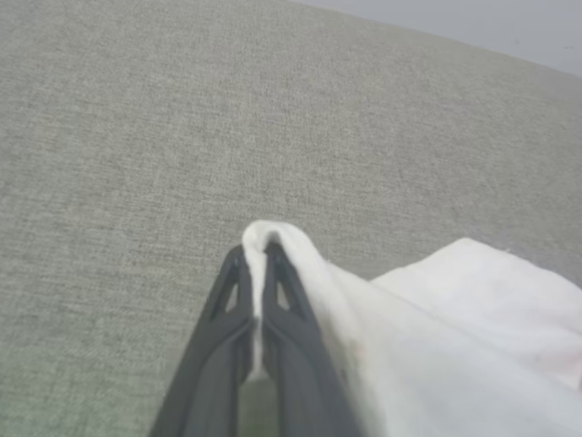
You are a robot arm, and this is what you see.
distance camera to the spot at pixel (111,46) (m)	0.21
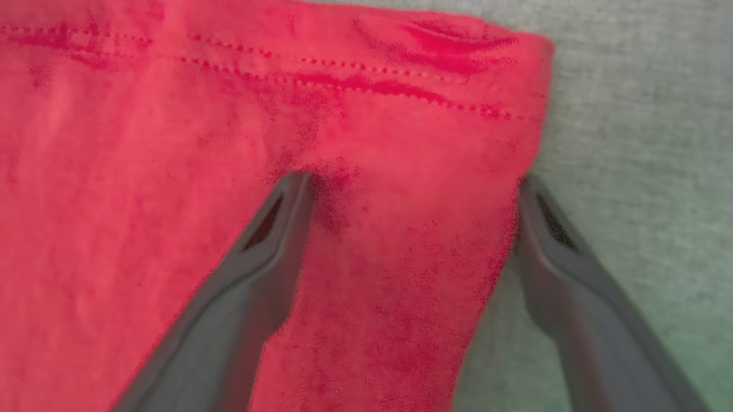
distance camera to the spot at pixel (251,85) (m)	0.12
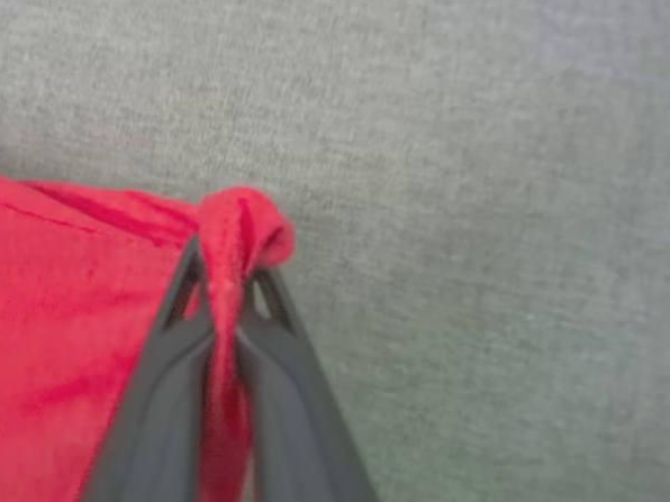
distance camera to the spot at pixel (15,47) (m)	0.15
